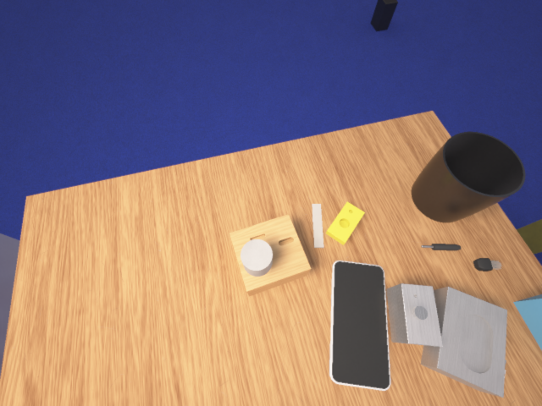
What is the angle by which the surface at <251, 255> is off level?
0 degrees
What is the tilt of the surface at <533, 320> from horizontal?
90 degrees
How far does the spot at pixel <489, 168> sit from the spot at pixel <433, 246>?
14.5 cm
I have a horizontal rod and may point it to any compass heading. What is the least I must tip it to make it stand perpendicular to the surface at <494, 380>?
90 degrees
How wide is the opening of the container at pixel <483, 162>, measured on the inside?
10.0 cm
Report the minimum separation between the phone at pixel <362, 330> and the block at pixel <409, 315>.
0.4 cm
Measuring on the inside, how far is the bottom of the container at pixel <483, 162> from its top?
10.3 cm
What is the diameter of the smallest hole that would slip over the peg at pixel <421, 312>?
1.6 cm
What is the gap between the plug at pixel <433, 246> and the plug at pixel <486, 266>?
2.3 cm
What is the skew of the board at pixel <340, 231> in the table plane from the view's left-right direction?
53 degrees
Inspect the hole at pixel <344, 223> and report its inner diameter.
1.6 cm
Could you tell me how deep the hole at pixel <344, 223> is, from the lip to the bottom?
0.9 cm
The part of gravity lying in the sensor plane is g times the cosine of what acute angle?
64 degrees
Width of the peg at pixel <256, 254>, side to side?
3.9 cm
